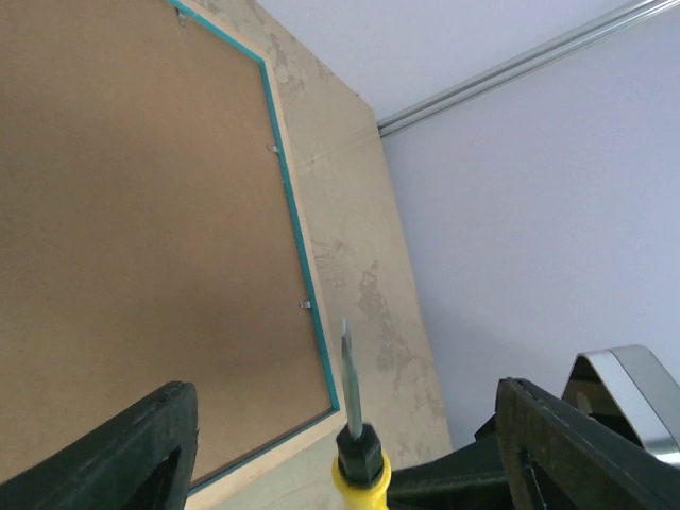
### Could you estimate how far the spot at pixel (324, 198) is from the camera?
A) 165.1 cm
B) 96.6 cm
C) 56.5 cm
C)

### Is it the case that the spot at pixel (462, 354) lies farther from the camera than the spot at pixel (234, 33)?
A) Yes
B) No
A)

### How far away does the spot at pixel (164, 91) sit from the point where this was shot?
A) 22.8 cm
B) 35.2 cm
B)

### Is the spot at pixel (298, 325) at less than 100 cm from the camera?
A) Yes
B) No
A)

### Which has the larger depth value, the spot at pixel (255, 235) or the spot at pixel (147, 352)?
A) the spot at pixel (147, 352)
B) the spot at pixel (255, 235)
B)

